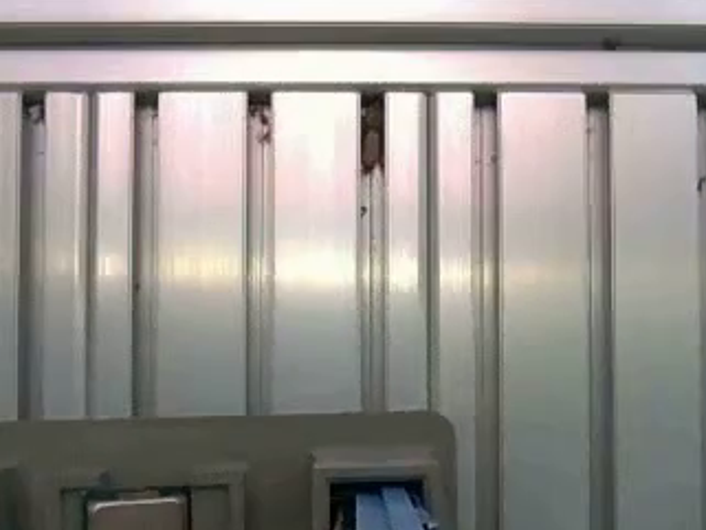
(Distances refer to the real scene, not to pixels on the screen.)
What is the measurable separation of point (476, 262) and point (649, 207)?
6.6 cm

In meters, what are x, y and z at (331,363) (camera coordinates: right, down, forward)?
(-0.008, 0.035, 0.306)

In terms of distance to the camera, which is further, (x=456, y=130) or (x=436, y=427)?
(x=456, y=130)

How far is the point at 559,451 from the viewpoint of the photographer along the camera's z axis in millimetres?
302

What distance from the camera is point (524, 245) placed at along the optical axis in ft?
1.02

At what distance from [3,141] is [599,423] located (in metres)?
0.23

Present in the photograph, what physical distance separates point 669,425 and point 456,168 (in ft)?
0.39

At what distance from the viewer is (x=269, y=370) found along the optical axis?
30.7cm

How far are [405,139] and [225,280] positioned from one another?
0.08 meters

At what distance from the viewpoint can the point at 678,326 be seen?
0.31 metres

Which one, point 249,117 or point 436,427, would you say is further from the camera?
point 249,117

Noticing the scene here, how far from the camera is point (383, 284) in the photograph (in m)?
0.31

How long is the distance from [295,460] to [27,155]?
14.6 centimetres

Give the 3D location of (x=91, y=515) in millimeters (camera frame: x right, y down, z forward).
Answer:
(-87, 83, 282)

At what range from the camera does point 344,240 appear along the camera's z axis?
0.31 m

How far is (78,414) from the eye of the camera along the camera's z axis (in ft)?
1.00

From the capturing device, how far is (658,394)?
30.5cm

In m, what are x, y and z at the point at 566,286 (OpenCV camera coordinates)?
(0.076, 0.008, 0.310)

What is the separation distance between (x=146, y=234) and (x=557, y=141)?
0.494 feet

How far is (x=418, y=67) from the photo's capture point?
1.051ft
